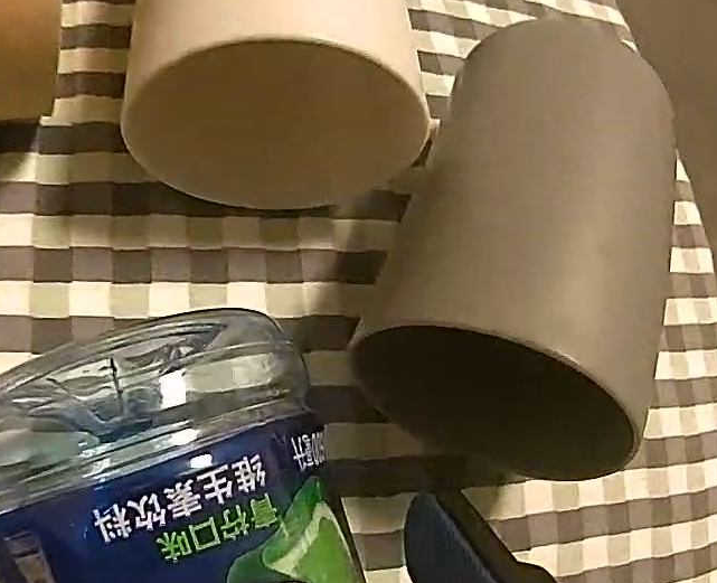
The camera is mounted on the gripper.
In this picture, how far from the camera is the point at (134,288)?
0.166 meters

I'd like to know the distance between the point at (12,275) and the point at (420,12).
0.168 meters

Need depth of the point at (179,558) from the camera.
0.089 meters

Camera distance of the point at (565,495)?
0.191 meters

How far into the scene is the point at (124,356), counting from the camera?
0.100 meters

